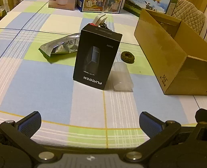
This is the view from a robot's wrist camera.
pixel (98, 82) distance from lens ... 34 centimeters.
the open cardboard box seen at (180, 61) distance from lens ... 33 centimeters.
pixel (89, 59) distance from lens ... 31 centimeters.
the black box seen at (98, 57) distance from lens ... 31 centimeters.
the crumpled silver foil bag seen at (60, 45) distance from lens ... 39 centimeters.
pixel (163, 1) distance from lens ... 66 centimeters.
